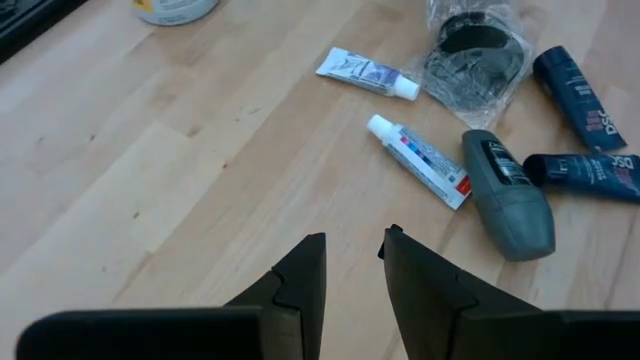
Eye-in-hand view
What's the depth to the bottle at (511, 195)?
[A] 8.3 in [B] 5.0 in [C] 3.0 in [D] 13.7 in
[A] 8.3 in
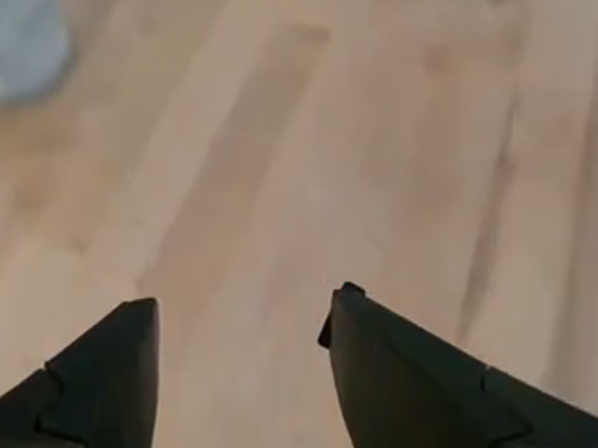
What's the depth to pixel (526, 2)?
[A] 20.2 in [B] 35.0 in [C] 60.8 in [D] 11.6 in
[A] 20.2 in
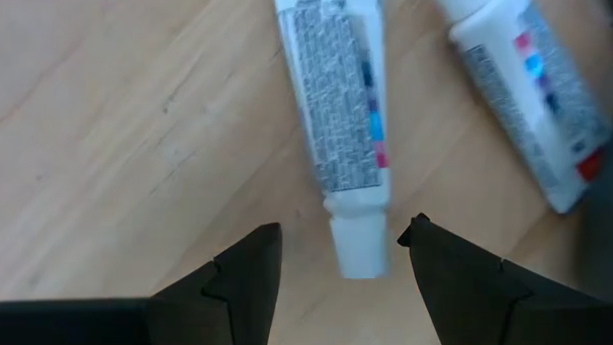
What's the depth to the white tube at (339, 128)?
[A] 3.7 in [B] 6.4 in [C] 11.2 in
[A] 3.7 in
